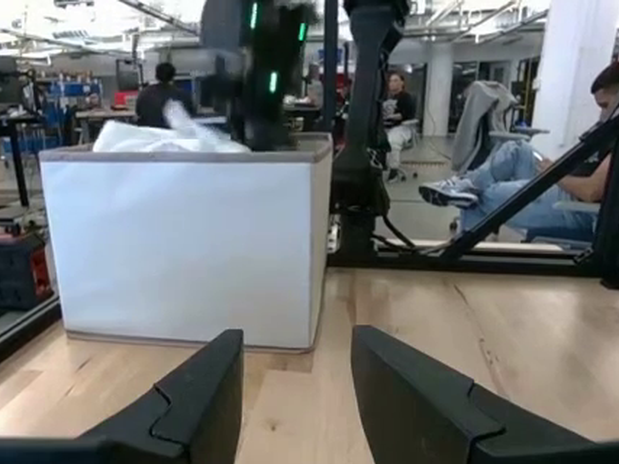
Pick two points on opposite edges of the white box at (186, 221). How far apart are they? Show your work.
Physical size ≈ 20.6 cm
Opposite edges: (186, 152), (186, 340)
Size in pixels = 340 − 152 = 188 px
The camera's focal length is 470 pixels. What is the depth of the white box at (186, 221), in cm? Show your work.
Depth = focal length × physical size ÷ size in pixels = 470 × 20.6 ÷ 188 = 51.5 cm
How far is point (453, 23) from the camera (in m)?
4.420
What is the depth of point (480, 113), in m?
3.171
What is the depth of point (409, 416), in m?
0.076
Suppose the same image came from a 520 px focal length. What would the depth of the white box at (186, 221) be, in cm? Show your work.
Depth = focal length × physical size ÷ size in pixels = 520 × 20.6 ÷ 188 = 57.0 cm
